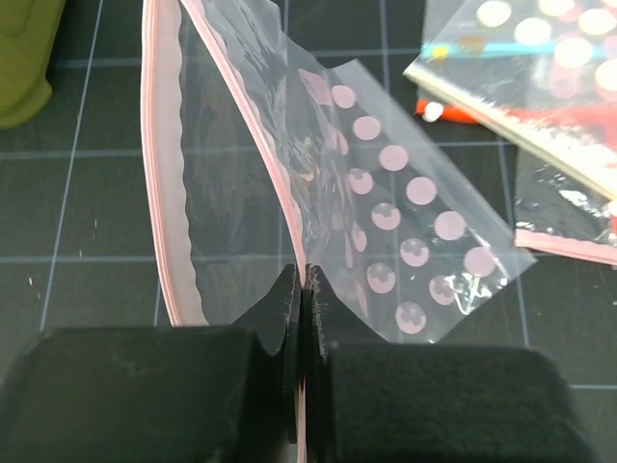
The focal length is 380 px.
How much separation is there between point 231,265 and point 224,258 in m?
0.011

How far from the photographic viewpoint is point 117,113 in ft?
1.267

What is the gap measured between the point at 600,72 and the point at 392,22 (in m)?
0.201

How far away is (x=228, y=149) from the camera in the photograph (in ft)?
1.239

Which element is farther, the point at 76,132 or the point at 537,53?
the point at 76,132

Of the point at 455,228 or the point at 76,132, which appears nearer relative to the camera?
the point at 455,228

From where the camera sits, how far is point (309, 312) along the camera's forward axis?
3.90 inches

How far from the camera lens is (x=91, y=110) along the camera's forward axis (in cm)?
38.8

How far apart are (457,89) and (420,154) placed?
73 millimetres

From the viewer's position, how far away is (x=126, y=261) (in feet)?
1.133

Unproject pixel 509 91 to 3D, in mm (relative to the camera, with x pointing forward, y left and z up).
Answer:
(352, -188, 132)

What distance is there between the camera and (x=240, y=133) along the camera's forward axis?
0.380 m

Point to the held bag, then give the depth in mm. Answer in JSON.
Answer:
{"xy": [393, 193], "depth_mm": 347}

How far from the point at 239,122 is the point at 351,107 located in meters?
0.113

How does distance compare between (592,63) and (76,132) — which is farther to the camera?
(76,132)

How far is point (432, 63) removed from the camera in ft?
1.215

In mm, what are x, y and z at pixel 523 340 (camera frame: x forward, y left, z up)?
(311, -177, -90)

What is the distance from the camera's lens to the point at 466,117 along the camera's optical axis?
35.8 centimetres
